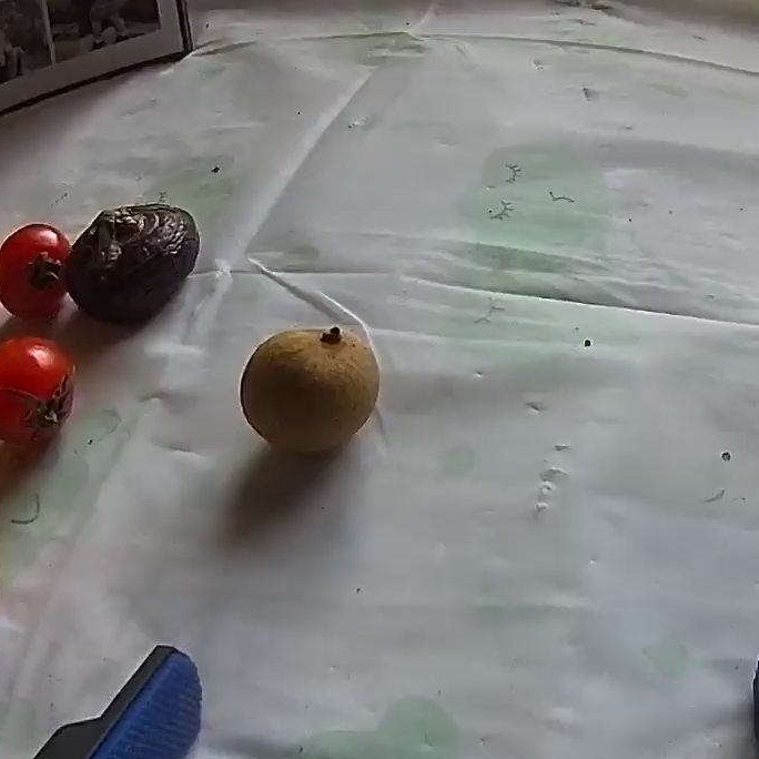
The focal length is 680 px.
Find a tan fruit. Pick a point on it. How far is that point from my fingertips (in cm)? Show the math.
Where the fingertips would meet: at (481, 644), depth: about 12.9 cm
Tan fruit: at (312, 391), depth: about 12.9 cm
Forward = object depth - fingertip depth = 12.9 - 12.9 = 0.0 cm
Right of the fingertips: about -3.3 cm
Down from the fingertips: about -4.9 cm
Straight-line distance = sqrt(forward^2 + right^2 + down^2) = sqrt(0.0^2 + (-3.3)^2 + (-4.9)^2) = 5.9 cm
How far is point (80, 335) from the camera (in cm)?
17.0
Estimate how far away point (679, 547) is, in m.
0.13
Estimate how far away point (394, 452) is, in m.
0.14
